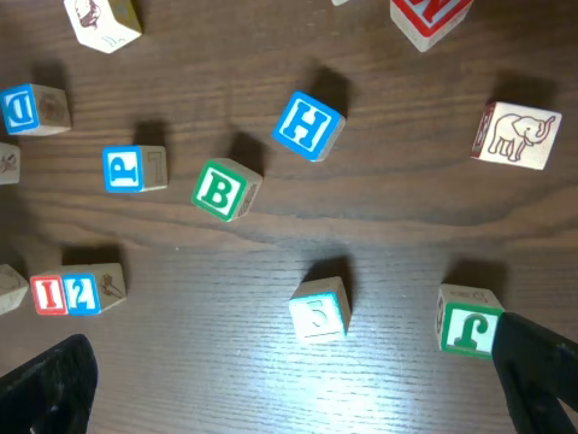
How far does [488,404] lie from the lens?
24.7 centimetres

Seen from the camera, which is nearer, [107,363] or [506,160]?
[506,160]

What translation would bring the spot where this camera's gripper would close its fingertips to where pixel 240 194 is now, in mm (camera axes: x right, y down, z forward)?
(-28, -48, 141)

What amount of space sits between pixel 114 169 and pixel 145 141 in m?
0.036

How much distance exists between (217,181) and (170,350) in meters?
0.149

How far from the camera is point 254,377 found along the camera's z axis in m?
0.287

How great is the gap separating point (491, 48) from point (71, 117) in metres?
0.289

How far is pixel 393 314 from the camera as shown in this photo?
254mm

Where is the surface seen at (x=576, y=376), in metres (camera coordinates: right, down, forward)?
(0.051, 0.028, 0.070)

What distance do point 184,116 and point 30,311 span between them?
22.5 centimetres

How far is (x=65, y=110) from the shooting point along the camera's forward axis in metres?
0.289

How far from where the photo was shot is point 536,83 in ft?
0.704

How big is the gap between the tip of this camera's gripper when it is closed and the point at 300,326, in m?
0.148

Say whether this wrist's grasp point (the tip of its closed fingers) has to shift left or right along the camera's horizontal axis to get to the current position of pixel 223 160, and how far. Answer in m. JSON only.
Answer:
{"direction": "left", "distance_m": 0.040}

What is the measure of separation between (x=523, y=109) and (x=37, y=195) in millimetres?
343

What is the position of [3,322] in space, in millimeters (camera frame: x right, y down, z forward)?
(-257, 95, 345)

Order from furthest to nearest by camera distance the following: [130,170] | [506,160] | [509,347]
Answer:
[130,170], [506,160], [509,347]

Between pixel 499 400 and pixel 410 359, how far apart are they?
0.058m

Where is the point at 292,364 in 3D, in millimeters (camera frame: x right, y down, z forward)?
(2, 105, 278)

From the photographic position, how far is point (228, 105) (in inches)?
10.26

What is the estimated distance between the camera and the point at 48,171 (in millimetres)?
306

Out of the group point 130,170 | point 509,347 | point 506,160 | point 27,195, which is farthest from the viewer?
point 27,195

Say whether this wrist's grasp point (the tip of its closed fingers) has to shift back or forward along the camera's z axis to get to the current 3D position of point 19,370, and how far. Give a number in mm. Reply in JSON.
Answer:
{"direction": "back", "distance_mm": 21}

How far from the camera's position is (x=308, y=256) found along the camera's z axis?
26.2 centimetres

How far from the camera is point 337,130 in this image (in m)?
0.229

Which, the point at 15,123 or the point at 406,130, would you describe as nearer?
the point at 406,130

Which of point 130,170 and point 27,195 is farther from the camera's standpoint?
point 27,195
